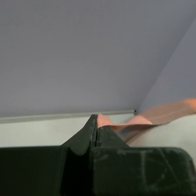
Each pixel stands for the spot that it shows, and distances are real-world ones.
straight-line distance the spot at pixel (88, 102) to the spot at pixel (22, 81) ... 36 cm
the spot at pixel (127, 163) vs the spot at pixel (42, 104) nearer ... the spot at pixel (127, 163)
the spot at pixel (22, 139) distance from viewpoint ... 77 cm
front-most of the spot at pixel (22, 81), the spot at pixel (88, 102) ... the spot at pixel (22, 81)
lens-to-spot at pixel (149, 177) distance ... 3 cm
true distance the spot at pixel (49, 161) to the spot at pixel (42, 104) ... 82 cm
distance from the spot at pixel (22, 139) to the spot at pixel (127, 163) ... 83 cm
